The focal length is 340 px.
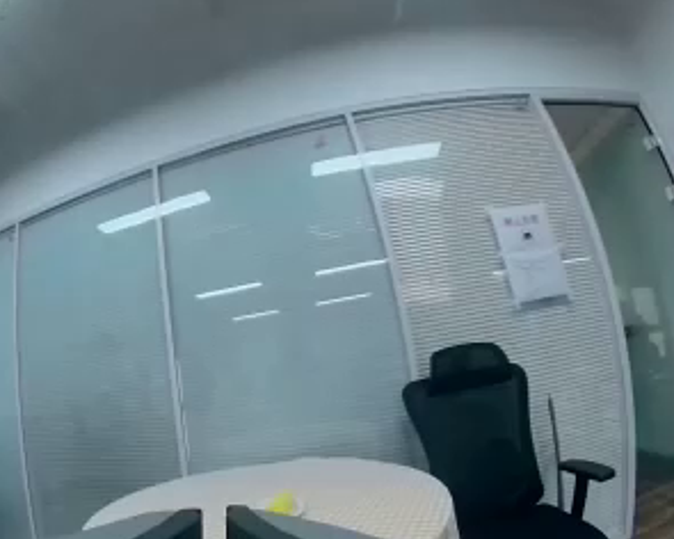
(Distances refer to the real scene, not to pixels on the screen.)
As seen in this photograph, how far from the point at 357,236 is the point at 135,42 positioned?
2.079 meters

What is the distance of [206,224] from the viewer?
1680mm

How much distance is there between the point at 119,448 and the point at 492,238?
2079 mm

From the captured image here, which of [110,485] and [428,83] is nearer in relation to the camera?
[110,485]

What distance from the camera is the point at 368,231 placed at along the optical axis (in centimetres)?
169.3

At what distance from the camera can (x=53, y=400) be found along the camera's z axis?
135.6 centimetres

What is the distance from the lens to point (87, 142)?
1.846m

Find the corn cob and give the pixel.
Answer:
[282,505]

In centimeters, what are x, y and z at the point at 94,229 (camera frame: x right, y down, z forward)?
(-133.6, -28.7, 166.5)

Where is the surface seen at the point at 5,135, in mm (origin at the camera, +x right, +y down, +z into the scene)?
(-2380, -1208, 1853)

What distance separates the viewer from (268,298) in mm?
1581

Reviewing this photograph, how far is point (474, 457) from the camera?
1248 millimetres

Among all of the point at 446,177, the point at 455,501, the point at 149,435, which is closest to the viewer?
the point at 455,501

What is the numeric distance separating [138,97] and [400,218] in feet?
5.783

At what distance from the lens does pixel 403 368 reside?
1.516m

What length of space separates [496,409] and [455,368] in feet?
0.789

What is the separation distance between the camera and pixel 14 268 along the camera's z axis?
5.186ft
